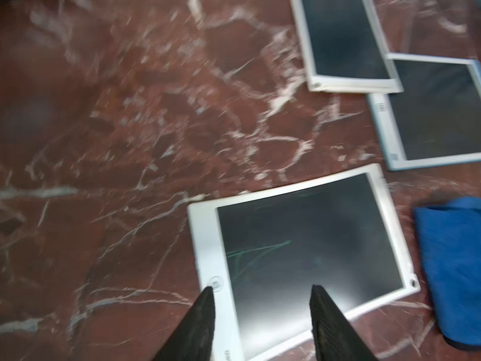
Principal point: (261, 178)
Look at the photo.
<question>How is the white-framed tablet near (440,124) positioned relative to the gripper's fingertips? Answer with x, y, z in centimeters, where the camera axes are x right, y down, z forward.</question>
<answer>29.5, -13.6, 24.0</answer>
